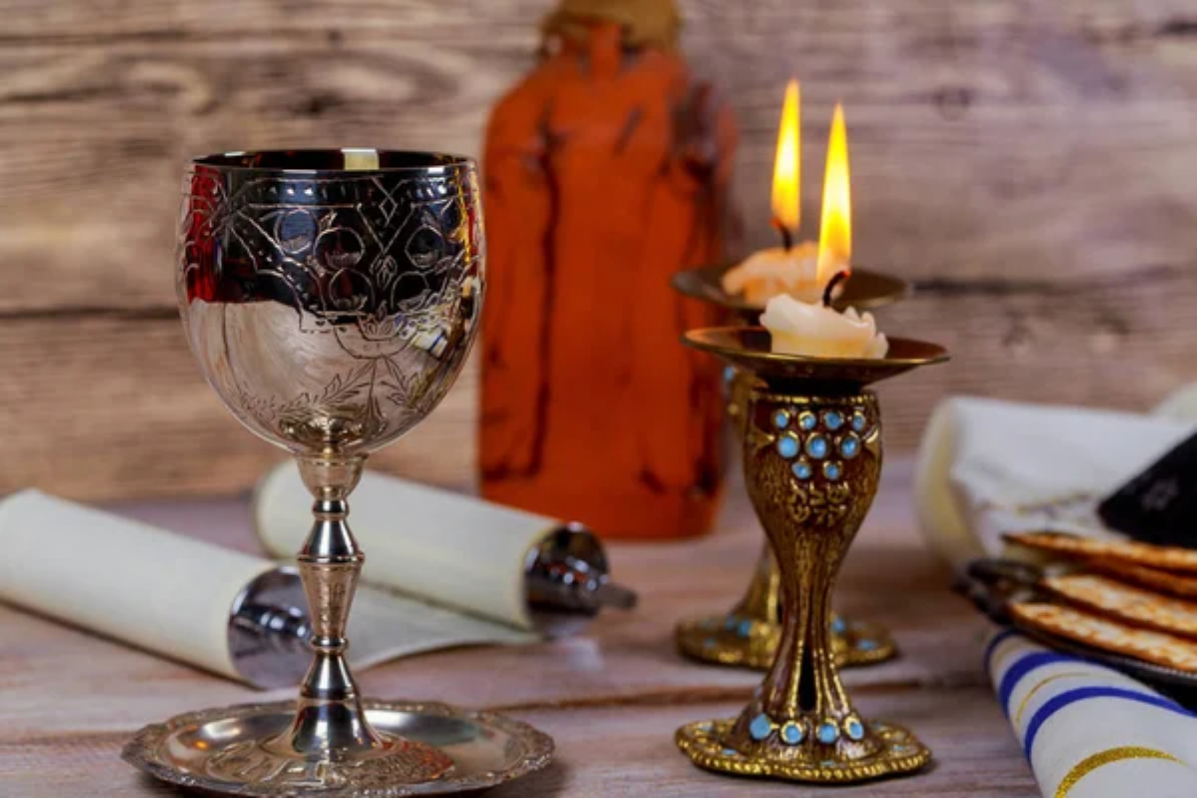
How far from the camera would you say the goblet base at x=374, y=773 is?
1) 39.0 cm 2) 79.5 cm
2
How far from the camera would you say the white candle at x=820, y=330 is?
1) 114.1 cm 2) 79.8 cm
2
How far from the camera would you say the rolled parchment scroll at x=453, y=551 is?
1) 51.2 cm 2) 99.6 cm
2
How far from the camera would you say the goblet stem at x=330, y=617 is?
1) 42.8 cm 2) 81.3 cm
2
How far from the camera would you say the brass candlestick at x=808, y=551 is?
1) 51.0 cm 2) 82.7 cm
2
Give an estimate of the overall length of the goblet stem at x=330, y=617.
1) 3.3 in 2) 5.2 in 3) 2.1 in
1
